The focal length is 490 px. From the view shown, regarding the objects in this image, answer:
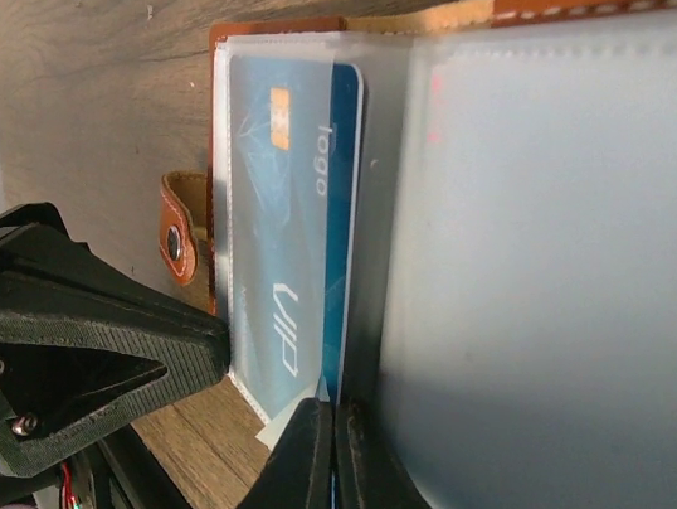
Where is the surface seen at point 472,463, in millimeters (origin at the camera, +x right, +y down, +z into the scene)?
(23, 35, 83)

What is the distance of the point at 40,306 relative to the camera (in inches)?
5.05

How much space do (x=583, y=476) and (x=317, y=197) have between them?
0.198ft

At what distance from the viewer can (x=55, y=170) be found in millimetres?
320

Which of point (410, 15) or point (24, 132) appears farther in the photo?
point (24, 132)

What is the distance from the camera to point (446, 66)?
0.08 m

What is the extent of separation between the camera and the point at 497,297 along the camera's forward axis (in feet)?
0.25

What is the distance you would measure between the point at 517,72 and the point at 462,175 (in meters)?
0.02

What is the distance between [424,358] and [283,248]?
0.121ft

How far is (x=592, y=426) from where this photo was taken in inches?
2.66

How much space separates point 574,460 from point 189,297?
5.49 inches

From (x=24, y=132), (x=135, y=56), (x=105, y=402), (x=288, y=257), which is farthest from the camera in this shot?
(x=24, y=132)

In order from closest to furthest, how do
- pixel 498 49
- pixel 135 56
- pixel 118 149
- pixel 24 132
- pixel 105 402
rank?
1. pixel 498 49
2. pixel 105 402
3. pixel 135 56
4. pixel 118 149
5. pixel 24 132

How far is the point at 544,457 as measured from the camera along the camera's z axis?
0.240ft

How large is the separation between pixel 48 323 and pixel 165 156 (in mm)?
76

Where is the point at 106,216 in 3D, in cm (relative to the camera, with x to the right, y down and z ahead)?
(-11.7, -1.9, 24.3)

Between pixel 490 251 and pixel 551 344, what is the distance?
1.6 centimetres

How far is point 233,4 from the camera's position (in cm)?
13.0

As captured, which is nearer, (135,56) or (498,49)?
(498,49)

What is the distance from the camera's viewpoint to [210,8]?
5.51 inches

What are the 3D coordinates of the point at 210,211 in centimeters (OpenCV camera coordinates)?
(-3.6, -1.2, 13.6)

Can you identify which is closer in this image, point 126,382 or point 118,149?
point 126,382

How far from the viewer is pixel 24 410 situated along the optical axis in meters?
0.14
